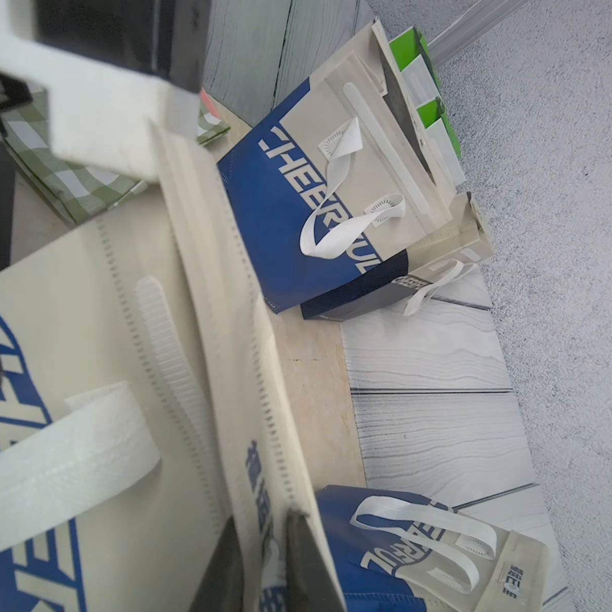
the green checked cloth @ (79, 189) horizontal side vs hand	left
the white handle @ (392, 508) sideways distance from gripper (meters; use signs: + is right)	0.130
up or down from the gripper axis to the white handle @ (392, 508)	down
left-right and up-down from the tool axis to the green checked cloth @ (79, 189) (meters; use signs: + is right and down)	(-0.181, -0.050)
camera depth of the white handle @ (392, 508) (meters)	0.366
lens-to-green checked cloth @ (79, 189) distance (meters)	0.323
